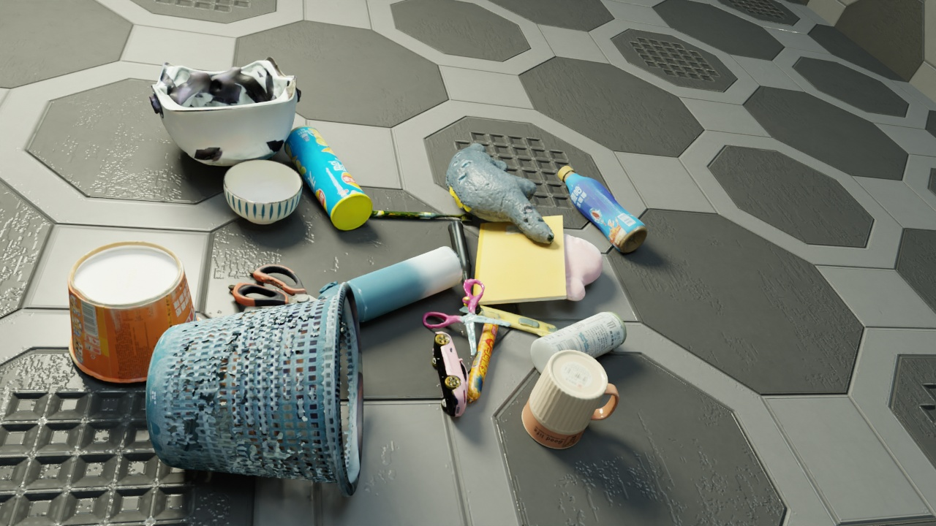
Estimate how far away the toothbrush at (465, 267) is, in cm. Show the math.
Edges: (457, 220), (475, 312)
Real size across the line of sight ≈ 14.8 cm
Size in the image = √((475 - 457)² + (312 - 220)²) = 94 px
Focal length ≈ 670 px
Distance from the camera = focal length · real size / size in the image = 670 · 14.8 / 94 = 105.5 cm
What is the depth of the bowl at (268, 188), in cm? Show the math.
Edges: (223, 190), (302, 190)
Real size across the line of sight ≈ 12.3 cm
Size in the image = 302 - 223 = 79 px
Distance from the camera = focal length · real size / size in the image = 670 · 12.3 / 79 = 104.3 cm
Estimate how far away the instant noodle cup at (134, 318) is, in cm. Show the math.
Edges: (130, 241), (130, 383)
Real size across the line of sight ≈ 17.0 cm
Size in the image = 383 - 241 = 142 px
Distance from the camera = focal length · real size / size in the image = 670 · 17.0 / 142 = 80.2 cm
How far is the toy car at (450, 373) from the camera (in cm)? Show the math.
Edges: (440, 331), (459, 416)
Real size across the line of sight ≈ 11.6 cm
Size in the image = √((459 - 440)² + (416 - 331)²) = 87 px
Distance from the camera = focal length · real size / size in the image = 670 · 11.6 / 87 = 89.3 cm
